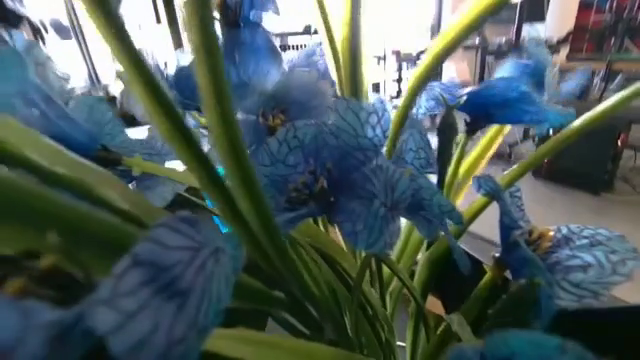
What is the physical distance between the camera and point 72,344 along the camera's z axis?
0.120 feet

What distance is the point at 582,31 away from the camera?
2.724 meters

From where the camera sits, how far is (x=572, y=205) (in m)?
2.420

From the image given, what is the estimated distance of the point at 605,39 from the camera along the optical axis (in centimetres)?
266.0

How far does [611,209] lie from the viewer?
2275 millimetres

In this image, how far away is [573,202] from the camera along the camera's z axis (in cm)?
244.9

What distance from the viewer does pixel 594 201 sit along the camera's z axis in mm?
2413

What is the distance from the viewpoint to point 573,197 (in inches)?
99.69

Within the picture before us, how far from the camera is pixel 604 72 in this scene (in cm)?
239.2
